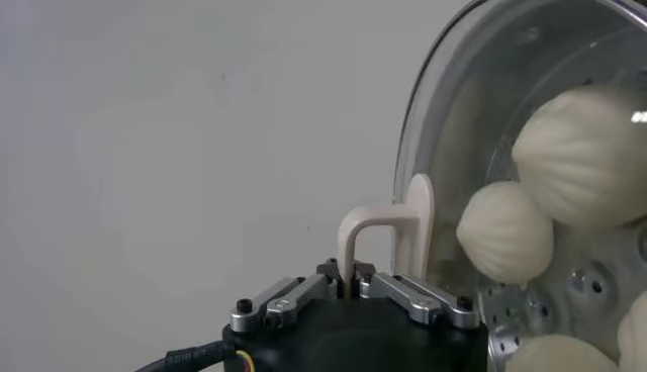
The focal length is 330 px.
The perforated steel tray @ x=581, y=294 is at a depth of 0.22m.
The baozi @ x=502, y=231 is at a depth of 0.24m.
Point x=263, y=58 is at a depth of 0.48m.
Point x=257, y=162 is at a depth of 0.51m.
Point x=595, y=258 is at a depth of 0.21m.
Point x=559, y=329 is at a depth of 0.24m.
